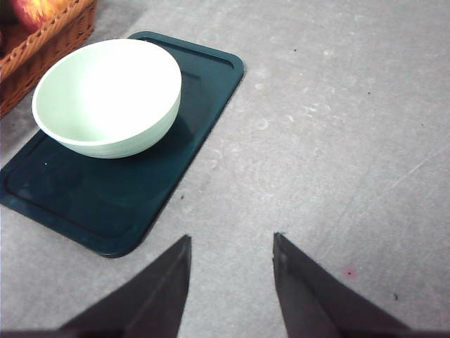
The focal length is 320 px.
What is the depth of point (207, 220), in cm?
28.6
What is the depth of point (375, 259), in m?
0.26
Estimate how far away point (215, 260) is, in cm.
26.7
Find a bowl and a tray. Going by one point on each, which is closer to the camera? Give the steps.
Bowl: pixel (105, 95), depth ~ 33.9 cm
Tray: pixel (105, 204), depth ~ 29.2 cm
Comparison: 29.2 < 33.9
Answer: tray
